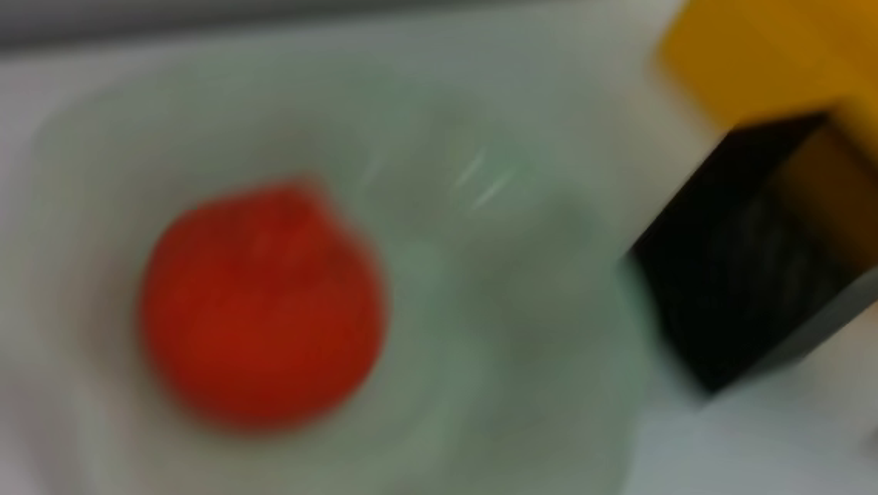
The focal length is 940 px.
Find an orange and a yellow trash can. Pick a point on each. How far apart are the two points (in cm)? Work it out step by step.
Orange: pixel (258, 303), depth ≈ 27.9 cm
Yellow trash can: pixel (832, 16), depth ≈ 45.6 cm
Difference in the image plane ≈ 26.3 cm
Depth difference = 45.6 - 27.9 = 17.7 cm
Total distance = √(difference in the image plane² + depth difference²) = √(26.3² + 17.7²) = 31.7 cm
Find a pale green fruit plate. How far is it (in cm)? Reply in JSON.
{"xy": [562, 340], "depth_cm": 36.1}
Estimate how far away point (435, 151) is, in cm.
39.9
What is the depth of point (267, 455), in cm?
31.0
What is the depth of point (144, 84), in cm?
36.3
